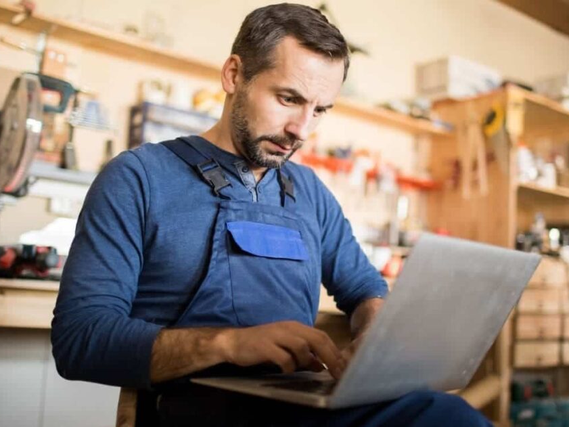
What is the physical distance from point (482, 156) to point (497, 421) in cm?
136

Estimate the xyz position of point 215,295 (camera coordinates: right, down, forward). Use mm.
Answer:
(-120, 142, 1114)

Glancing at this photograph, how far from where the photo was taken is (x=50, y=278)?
189 centimetres

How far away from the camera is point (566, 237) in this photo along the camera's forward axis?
12.3ft

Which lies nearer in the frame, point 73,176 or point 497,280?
point 497,280

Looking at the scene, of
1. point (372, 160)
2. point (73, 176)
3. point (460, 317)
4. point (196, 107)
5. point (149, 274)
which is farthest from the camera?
point (372, 160)

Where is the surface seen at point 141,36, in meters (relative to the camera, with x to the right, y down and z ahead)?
(-0.57, -0.71, 2.57)

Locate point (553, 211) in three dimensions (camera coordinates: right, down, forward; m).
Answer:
(1.68, -0.01, 3.92)

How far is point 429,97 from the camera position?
3.63 metres

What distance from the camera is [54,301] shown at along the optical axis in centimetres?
186

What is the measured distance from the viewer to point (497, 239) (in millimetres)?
3305

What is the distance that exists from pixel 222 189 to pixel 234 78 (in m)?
0.25

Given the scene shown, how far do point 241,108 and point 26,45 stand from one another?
144 centimetres

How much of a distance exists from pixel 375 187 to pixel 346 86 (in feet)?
1.85

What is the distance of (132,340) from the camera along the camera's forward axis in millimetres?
940

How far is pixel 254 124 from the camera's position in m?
1.24

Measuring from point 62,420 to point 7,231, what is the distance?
699mm

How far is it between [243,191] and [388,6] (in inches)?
107

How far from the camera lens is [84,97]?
8.00 ft

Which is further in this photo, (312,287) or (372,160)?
(372,160)

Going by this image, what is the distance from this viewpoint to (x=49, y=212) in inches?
88.7

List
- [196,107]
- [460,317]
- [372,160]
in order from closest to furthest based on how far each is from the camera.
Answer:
[460,317] → [196,107] → [372,160]

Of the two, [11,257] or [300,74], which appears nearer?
[300,74]
